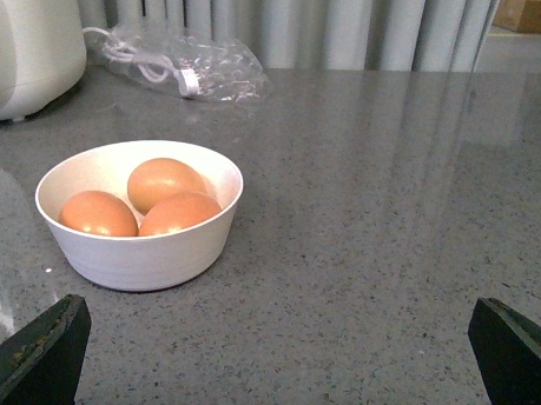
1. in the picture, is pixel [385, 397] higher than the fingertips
No.
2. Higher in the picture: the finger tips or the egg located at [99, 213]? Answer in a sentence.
The egg located at [99, 213] is higher in the picture.
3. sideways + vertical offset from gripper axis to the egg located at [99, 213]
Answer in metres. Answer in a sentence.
To line the gripper up with the egg located at [99, 213] in its own frame, it should move 0.080 m left and 0.061 m down.
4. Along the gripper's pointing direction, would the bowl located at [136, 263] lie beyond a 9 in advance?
No
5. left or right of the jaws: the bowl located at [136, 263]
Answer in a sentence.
To reach the bowl located at [136, 263], the hand has to go left.
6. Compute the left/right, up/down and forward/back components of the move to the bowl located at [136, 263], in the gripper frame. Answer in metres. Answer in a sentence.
The TCP reaches the bowl located at [136, 263] after a tool-frame translation of 0.057 m left, 0.074 m down and 0.114 m forward.
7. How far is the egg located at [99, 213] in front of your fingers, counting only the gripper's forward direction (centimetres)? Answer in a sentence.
The approach-axis offset between the TCP and the egg located at [99, 213] is 14.1 cm.
